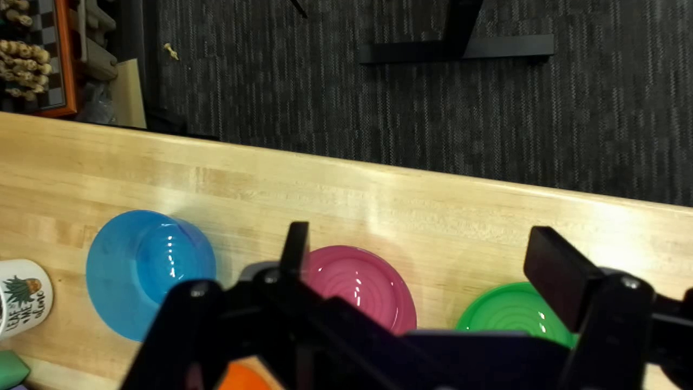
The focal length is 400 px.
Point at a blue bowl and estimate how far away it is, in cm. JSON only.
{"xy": [150, 252], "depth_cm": 40.6}
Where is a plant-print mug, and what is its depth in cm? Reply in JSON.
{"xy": [25, 282], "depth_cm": 40.4}
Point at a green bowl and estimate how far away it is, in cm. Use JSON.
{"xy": [511, 309], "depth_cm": 34.2}
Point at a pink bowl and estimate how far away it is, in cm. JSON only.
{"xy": [347, 274], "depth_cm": 35.7}
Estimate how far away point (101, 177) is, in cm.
41.5
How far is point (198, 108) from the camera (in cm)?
145.2
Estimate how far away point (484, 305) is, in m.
0.347
